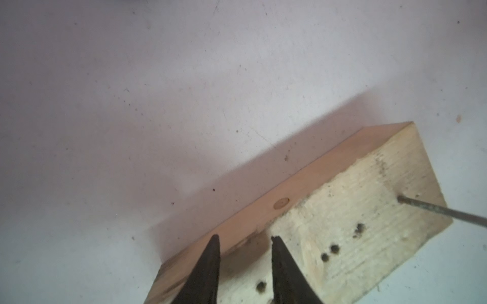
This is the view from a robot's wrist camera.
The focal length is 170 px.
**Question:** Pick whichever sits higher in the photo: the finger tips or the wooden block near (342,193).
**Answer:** The wooden block near (342,193).

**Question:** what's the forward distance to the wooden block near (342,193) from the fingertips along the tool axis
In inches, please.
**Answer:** About 0.9 inches.

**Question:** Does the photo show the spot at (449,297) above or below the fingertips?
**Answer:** Below.

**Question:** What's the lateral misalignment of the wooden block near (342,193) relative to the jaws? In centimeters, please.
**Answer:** Right by 6.3 centimeters.

